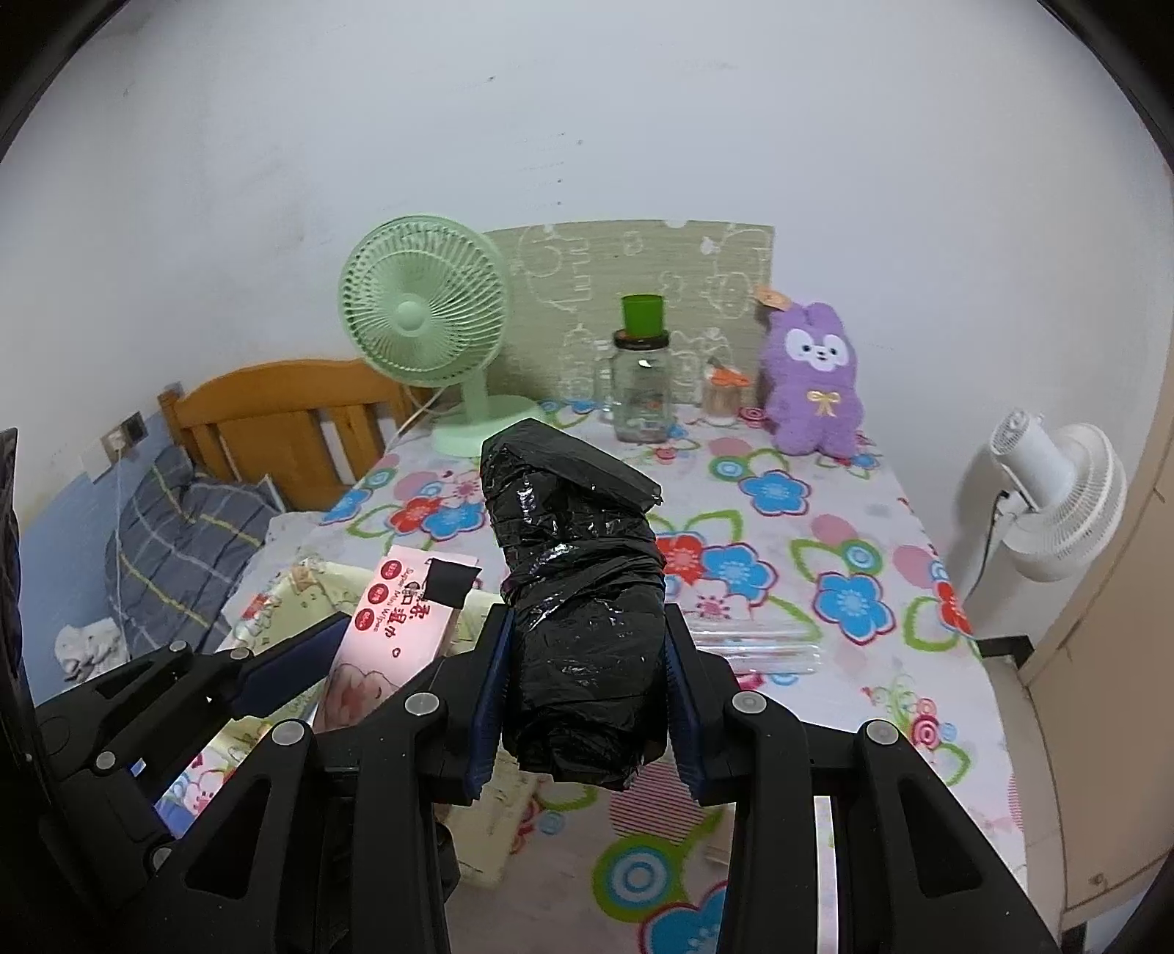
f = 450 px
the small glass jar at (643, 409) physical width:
75 mm
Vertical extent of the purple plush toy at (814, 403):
157 mm
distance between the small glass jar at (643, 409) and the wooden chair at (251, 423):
911 mm
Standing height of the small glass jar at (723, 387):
80 mm
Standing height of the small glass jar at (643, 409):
136 mm
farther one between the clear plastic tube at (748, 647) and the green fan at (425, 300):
the green fan
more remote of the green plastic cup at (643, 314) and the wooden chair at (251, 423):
the wooden chair
